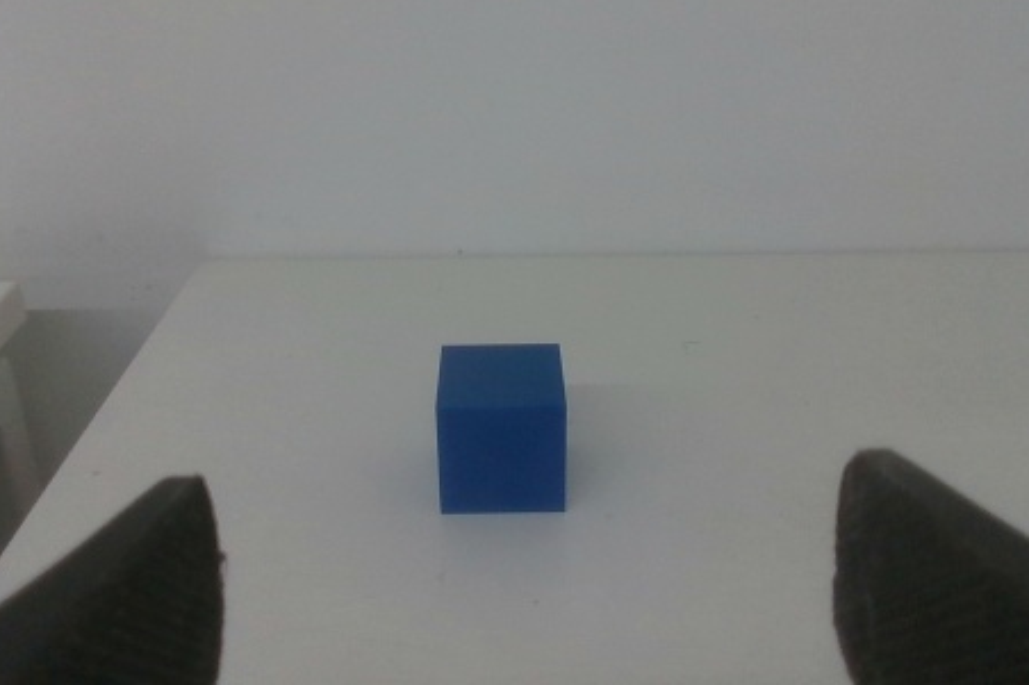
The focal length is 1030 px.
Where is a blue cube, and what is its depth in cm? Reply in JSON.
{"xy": [499, 378], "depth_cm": 41.7}
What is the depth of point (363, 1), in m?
0.588
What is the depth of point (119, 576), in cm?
9.3
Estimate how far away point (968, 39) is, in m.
0.594
